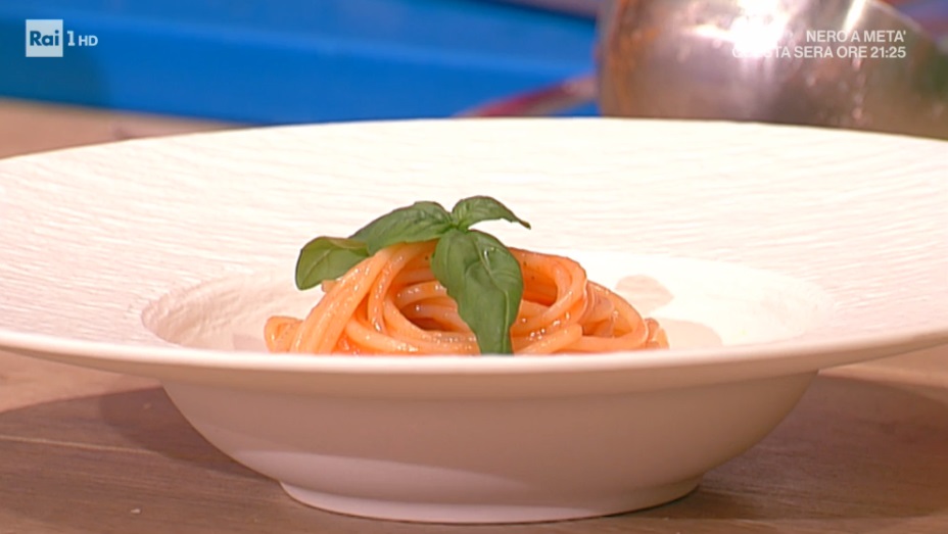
how long the bowl base in real life
approx. 11 cm

